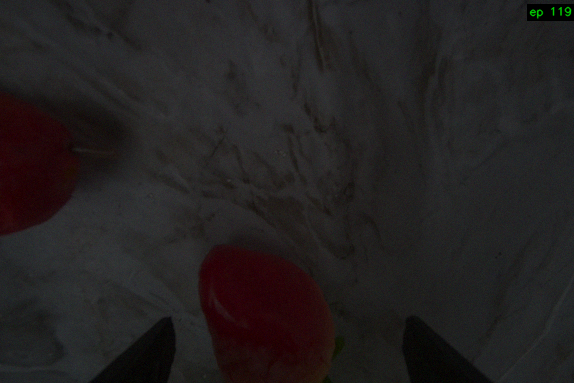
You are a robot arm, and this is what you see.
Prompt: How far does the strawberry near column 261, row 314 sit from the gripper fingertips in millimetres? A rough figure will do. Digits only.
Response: 12

